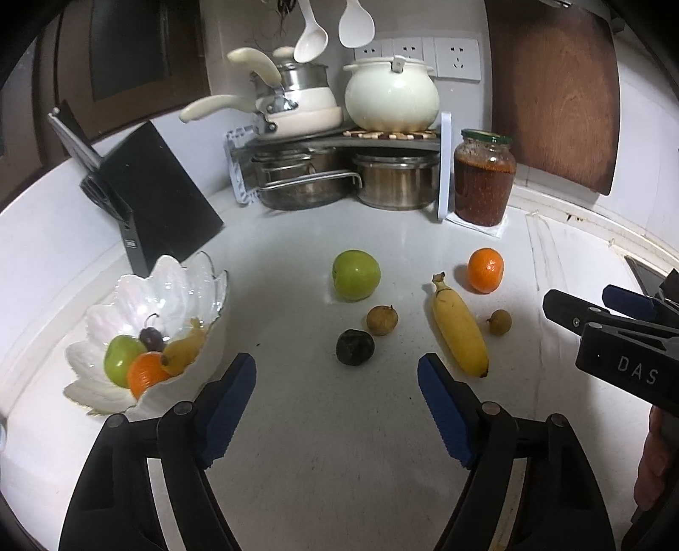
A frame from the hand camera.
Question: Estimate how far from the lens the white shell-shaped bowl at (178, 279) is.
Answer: 0.247 m

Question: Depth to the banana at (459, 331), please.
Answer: 0.188 m

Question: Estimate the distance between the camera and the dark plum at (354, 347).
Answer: 0.193 m

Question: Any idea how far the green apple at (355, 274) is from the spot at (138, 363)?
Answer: 0.201 m

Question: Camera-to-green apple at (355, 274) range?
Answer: 0.237 m

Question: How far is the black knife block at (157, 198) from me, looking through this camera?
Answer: 0.291 m

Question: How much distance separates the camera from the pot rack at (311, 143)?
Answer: 0.364 m

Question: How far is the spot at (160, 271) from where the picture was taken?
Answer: 0.246 m

